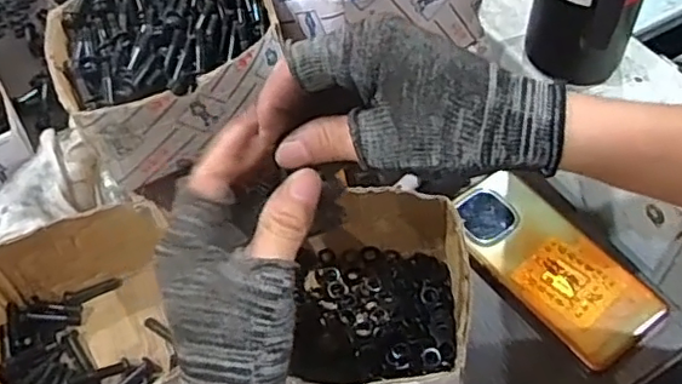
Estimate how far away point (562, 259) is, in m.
0.494
